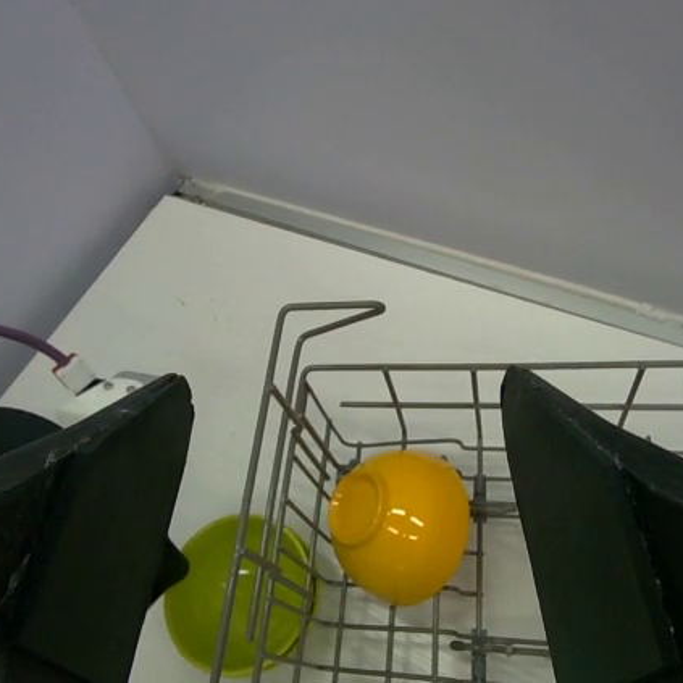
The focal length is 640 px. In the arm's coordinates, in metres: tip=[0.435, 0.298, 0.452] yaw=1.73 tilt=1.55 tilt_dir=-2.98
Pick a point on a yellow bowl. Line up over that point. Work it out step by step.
Yellow bowl: at (399, 509)
Going straight down, the gripper lands at: (469, 672)
Gap right in the image ≈ -0.031 m
Gap up in the image ≈ 0.080 m
Image right, in the arm's axes = (cos(yaw), sin(yaw)) = (cos(1.73), sin(1.73)) = (-0.159, 0.987)
Image up, in the arm's axes = (-sin(yaw), cos(yaw)) = (-0.987, -0.159)
Move = gap right × image right + gap up × image up = -0.031 × (-0.159, 0.987) + 0.080 × (-0.987, -0.159) = (-0.074, -0.043) m
Goal = tip + move = (0.435, 0.298) + (-0.074, -0.043) = (0.361, 0.255) m
Length of the move = √((-0.074)² + (-0.043)²) = 0.086 m
Already lined up (within 0.02 m)? 0.086 ≥ 0.02, so no
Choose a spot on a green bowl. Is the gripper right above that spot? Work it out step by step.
Green bowl: at (194, 603)
Going straight down, the gripper lands at: (469, 672)
Gap right in the image ≈ -0.204 m
Gap up in the image ≈ 0.047 m
Image right, in the arm's axes = (cos(yaw), sin(yaw)) = (cos(1.73), sin(1.73)) = (-0.159, 0.987)
Image up, in the arm's axes = (-sin(yaw), cos(yaw)) = (-0.987, -0.159)
Move = gap right × image right + gap up × image up = -0.204 × (-0.159, 0.987) + 0.047 × (-0.987, -0.159) = (-0.014, -0.209) m
Goal = tip + move = (0.435, 0.298) + (-0.014, -0.209) = (0.421, 0.089) m
Length of the move = √((-0.014)² + (-0.209)²) = 0.209 m
Lined up (within 0.02 m)? 0.209 ≥ 0.02, so no
